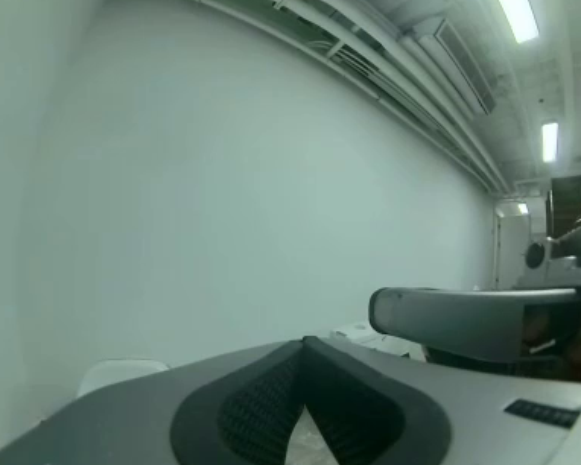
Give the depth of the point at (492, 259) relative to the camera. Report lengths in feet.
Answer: 10.2 ft from the camera.
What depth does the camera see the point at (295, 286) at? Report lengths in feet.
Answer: Around 4.0 ft.
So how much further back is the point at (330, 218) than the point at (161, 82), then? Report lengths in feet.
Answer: By about 1.6 ft.
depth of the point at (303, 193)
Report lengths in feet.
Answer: About 4.1 ft from the camera.
